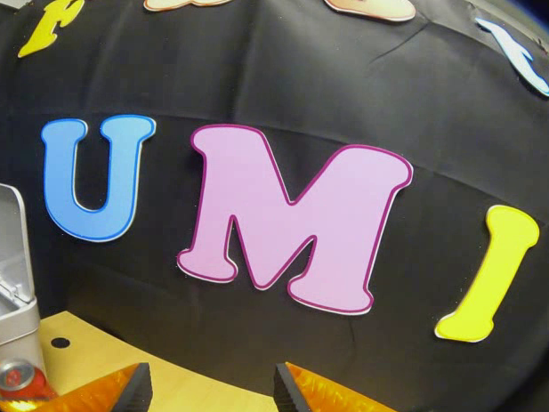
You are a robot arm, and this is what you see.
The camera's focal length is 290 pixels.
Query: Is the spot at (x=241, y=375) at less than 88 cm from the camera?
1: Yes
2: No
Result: 1
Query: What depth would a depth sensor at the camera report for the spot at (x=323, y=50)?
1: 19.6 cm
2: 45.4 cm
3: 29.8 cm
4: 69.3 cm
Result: 2
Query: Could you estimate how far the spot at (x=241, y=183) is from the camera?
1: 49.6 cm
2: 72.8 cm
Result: 1
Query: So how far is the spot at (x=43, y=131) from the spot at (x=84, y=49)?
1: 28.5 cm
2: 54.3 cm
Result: 1
